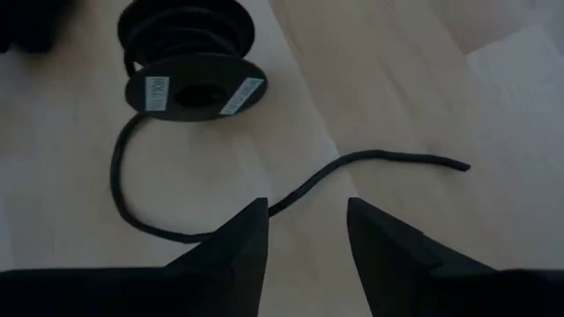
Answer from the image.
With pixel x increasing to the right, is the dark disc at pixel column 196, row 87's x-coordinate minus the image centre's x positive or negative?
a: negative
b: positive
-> a
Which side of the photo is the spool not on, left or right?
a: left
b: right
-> b
